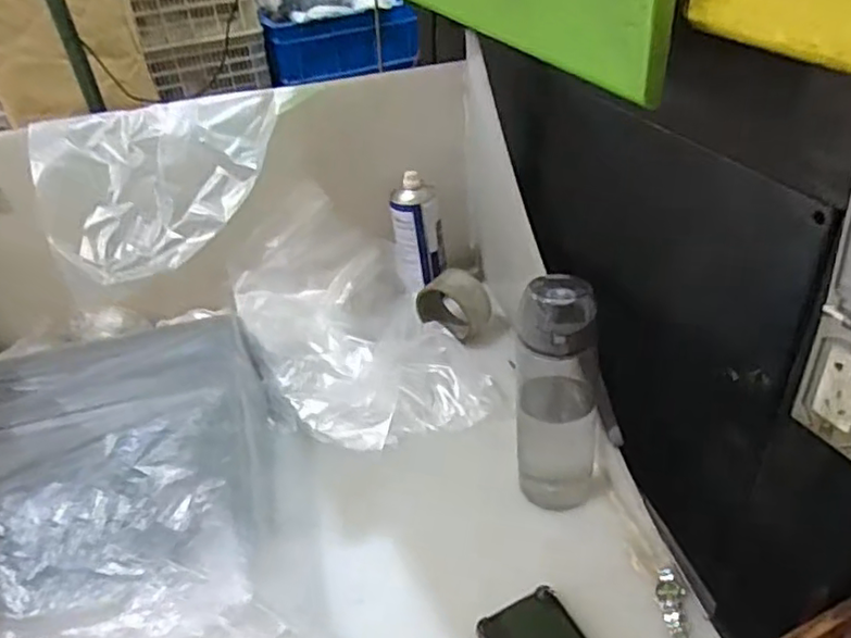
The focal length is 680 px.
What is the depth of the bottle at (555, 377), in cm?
60.7
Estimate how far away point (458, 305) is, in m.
0.821
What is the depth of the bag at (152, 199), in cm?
75.3
